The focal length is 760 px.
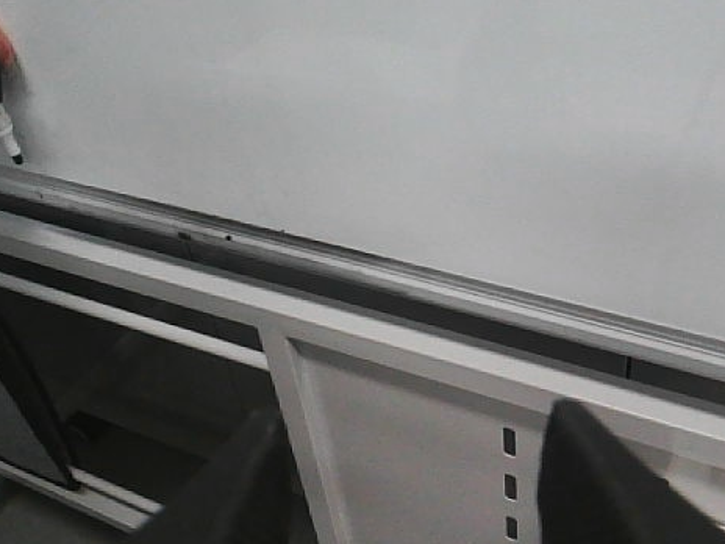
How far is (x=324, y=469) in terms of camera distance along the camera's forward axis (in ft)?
1.707

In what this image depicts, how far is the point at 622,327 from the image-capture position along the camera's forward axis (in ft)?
1.037

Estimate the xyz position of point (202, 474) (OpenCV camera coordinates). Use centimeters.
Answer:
(-1.9, 2.4, 9.3)

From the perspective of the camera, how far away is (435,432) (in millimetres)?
443

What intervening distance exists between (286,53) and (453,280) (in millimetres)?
123

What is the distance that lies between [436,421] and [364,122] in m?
0.193

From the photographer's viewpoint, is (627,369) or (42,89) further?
(42,89)

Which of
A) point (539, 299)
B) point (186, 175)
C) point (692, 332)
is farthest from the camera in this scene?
point (186, 175)

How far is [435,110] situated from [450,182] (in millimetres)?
33

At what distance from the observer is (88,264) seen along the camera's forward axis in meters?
0.488

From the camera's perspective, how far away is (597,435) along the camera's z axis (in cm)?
9.7

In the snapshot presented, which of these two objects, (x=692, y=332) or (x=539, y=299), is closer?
(x=692, y=332)

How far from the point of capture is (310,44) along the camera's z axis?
30.6 cm

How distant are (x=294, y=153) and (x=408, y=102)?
0.070 metres

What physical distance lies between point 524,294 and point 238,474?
25.7cm

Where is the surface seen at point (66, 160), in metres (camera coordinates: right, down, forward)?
(-0.163, -0.062, 0.439)

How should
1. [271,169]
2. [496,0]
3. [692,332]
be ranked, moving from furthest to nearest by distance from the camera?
[271,169] > [692,332] > [496,0]

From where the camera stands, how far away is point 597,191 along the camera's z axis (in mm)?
282

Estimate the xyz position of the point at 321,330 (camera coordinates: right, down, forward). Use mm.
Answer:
(-22, 32, 416)

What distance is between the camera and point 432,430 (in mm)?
443

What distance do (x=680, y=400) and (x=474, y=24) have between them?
0.190m

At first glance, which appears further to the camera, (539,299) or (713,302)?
(539,299)

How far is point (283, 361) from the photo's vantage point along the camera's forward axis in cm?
45.5
